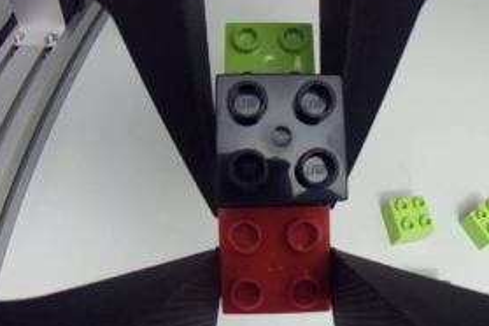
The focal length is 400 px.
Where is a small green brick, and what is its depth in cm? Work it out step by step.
Pixel: (407, 218)
Edges: (402, 198), (412, 241)
Size in the image = √((412 - 402)² + (241 - 198)²) = 44 px
Actual size ≈ 3.4 cm
Depth = focal length · actual size / size in the image = 400 · 3.4 / 44 = 30.9 cm
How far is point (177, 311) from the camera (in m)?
0.065
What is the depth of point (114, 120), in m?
0.325
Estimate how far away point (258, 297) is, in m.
0.105
